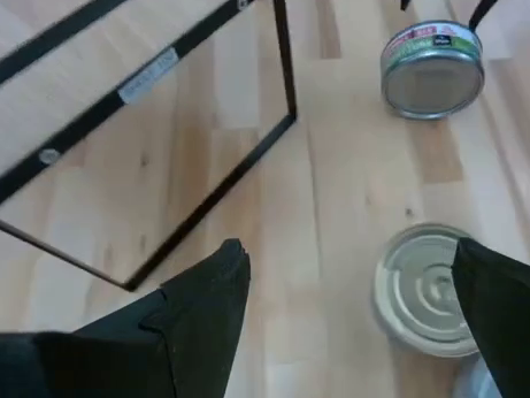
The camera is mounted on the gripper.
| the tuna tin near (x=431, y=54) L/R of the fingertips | right |
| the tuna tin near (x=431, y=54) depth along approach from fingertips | 0.202 m |
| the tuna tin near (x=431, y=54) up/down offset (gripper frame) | 0.059 m up |
